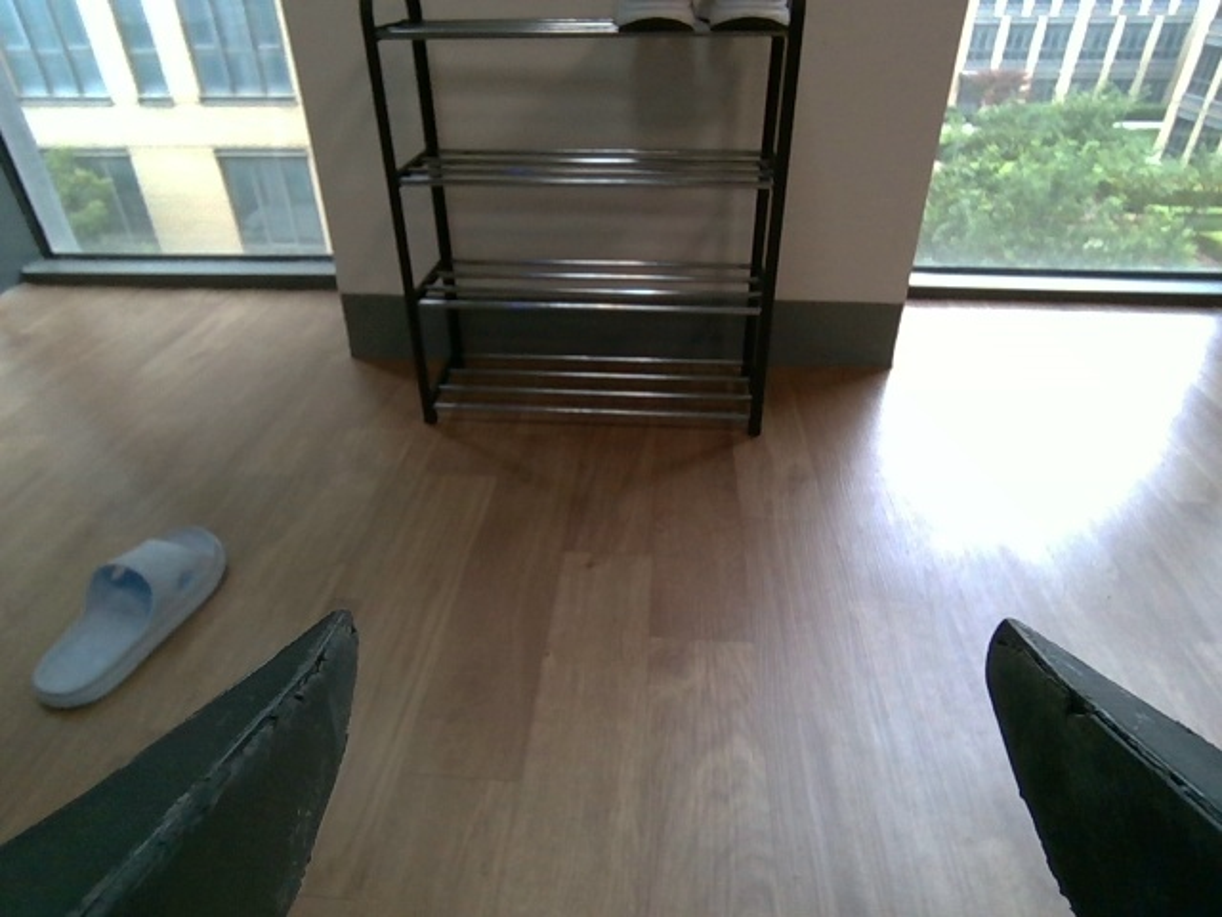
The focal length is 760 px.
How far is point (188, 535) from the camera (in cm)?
87.6
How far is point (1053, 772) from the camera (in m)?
0.09
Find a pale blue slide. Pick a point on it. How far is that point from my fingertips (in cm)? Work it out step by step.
Where the fingertips would meet: pixel (671, 638), depth ~ 10.0 cm
Pale blue slide: pixel (149, 587), depth ~ 78.9 cm
Ahead = object depth - fingertip depth = 78.9 - 10.0 = 68.9 cm
Right of the fingertips ~ -49.1 cm
Down from the fingertips ~ 10.3 cm
Total distance = sqrt(ahead**2 + right**2 + down**2) = sqrt(68.9**2 + (-49.1)**2 + 10.3**2) = 85.2 cm
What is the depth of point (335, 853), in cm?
59.3
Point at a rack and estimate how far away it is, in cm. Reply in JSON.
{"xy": [718, 390], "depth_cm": 124.1}
